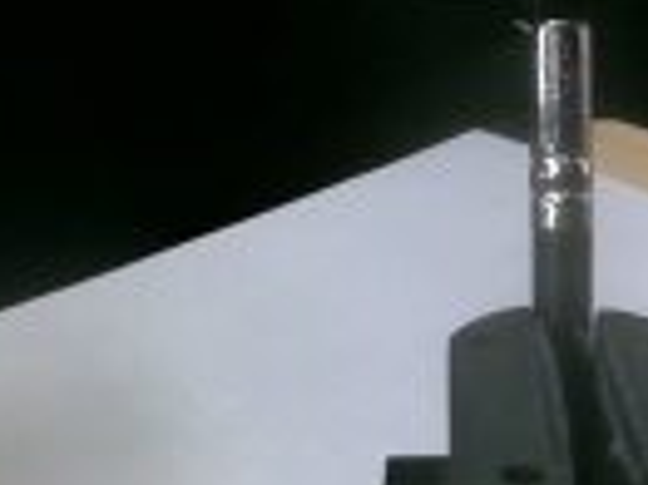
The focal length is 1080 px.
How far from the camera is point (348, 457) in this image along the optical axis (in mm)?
415

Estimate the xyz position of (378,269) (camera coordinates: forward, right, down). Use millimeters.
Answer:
(557, 30, 14)

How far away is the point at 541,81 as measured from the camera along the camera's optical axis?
0.087 meters

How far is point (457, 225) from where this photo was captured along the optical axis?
586 millimetres

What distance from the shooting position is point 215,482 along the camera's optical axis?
0.423m

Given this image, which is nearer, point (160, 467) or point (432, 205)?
point (160, 467)

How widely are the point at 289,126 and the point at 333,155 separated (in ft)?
0.189

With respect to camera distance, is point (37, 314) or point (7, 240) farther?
point (7, 240)

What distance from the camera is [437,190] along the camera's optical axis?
634 mm

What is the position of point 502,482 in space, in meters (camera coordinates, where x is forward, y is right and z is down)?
(0.075, 0.013, 0.017)

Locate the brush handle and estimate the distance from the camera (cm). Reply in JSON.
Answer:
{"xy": [561, 160], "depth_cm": 8.7}

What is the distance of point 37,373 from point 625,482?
0.489 metres

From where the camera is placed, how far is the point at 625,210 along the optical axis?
0.558 meters

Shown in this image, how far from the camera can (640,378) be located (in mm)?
87

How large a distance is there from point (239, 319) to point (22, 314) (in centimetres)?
13.6

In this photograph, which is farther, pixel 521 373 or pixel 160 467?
pixel 160 467

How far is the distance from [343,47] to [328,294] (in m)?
0.604

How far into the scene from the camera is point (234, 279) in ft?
1.922
